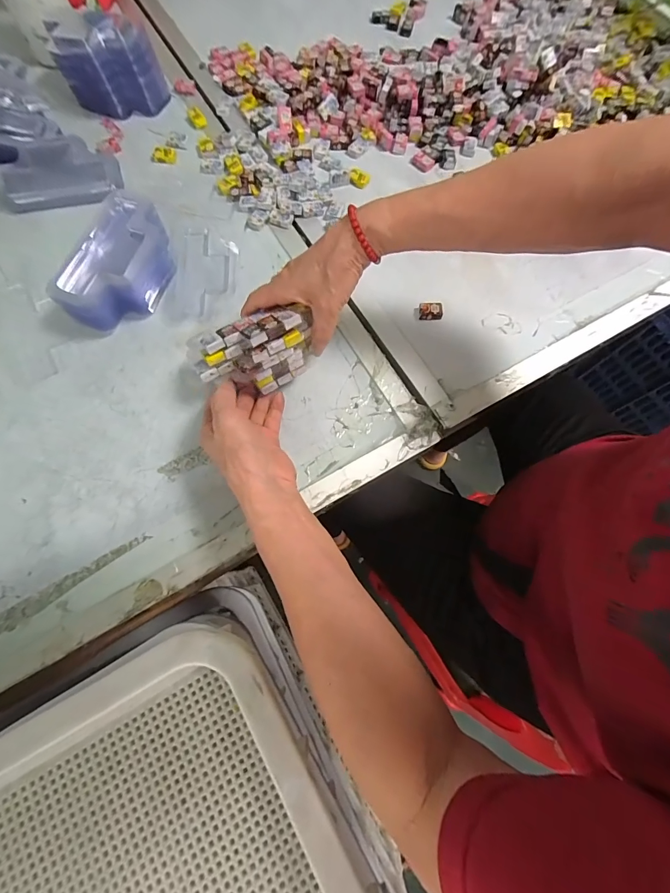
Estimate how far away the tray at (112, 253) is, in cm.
38.6
